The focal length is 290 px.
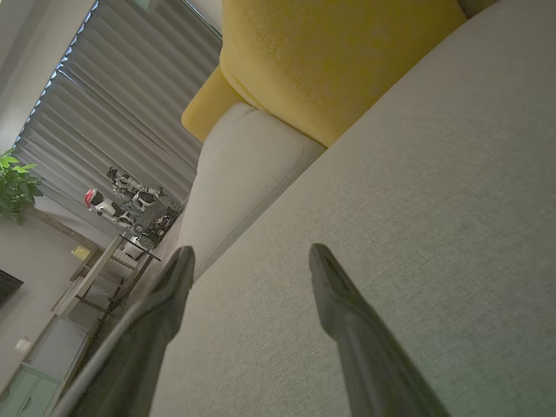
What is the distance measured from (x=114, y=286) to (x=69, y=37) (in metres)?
2.890

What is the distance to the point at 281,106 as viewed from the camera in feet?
2.427

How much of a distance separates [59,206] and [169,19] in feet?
9.142

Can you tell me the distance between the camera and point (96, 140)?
11.513ft

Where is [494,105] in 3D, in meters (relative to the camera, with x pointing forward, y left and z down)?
(0.254, -0.177, -0.084)

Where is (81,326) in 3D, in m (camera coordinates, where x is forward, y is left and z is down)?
(2.266, 1.738, 1.045)

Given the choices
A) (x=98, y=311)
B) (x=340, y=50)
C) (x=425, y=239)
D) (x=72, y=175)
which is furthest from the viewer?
(x=72, y=175)

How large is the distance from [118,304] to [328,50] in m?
2.904

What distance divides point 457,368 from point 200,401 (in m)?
0.233

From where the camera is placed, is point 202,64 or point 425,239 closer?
point 425,239

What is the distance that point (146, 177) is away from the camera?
378.0cm

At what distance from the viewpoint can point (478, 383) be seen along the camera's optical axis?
14.3cm

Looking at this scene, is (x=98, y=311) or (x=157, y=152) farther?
(x=157, y=152)

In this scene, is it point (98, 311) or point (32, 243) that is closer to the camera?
point (98, 311)

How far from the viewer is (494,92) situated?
10.43 inches

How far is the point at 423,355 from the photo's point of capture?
0.547 ft

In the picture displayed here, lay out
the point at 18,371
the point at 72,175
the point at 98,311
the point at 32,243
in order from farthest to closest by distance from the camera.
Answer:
the point at 72,175 → the point at 32,243 → the point at 98,311 → the point at 18,371

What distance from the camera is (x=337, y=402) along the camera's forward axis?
0.180 meters

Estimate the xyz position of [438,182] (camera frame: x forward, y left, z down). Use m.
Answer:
(0.240, -0.126, -0.020)

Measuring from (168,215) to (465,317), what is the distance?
357.6cm

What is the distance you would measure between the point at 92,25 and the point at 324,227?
406.4 centimetres

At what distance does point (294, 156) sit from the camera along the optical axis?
2.194 feet

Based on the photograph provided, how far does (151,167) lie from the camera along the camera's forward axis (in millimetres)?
3754
